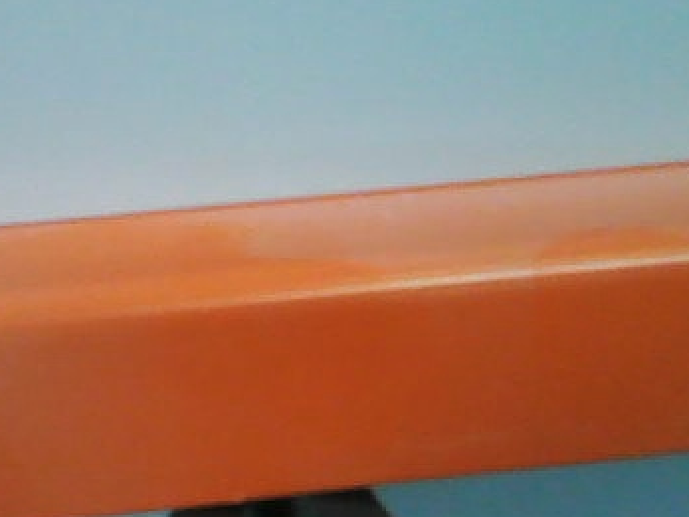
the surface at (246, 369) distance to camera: 90 millimetres
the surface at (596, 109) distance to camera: 121 millimetres
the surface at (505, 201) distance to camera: 114 millimetres
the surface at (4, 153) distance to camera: 110 millimetres
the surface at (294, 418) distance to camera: 91 millimetres
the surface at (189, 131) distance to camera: 113 millimetres
